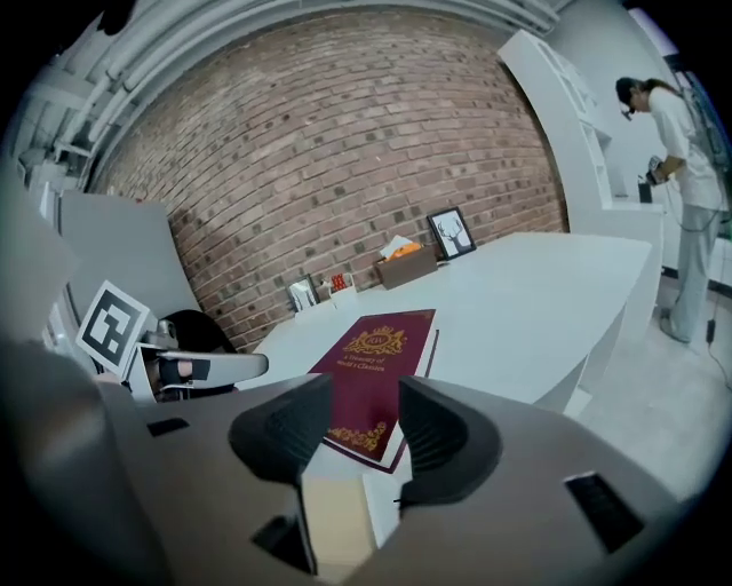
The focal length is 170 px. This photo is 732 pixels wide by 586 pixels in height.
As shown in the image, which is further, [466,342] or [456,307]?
[456,307]

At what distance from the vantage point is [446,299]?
364mm

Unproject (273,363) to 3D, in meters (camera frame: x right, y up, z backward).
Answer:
(-0.225, -0.176, -0.384)

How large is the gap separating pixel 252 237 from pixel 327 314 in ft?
1.435

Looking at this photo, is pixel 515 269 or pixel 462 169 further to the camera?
pixel 462 169

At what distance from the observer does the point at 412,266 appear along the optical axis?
1.813 ft

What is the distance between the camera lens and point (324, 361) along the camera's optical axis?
240 mm

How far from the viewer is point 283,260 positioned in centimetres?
63.6

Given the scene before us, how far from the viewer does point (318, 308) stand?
608 millimetres

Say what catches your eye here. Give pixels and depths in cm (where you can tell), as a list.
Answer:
- book [376, 372]: 18.4 cm
- drawer [337, 516]

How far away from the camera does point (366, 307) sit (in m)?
0.504

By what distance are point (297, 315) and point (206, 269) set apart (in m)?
0.501

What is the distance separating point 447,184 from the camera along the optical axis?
60.2 centimetres

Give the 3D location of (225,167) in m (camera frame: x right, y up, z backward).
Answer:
(-0.581, 0.527, -0.513)

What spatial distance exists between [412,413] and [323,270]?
620mm

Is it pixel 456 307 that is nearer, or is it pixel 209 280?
pixel 456 307

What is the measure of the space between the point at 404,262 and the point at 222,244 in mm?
739

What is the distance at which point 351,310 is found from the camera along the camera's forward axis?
0.526 meters
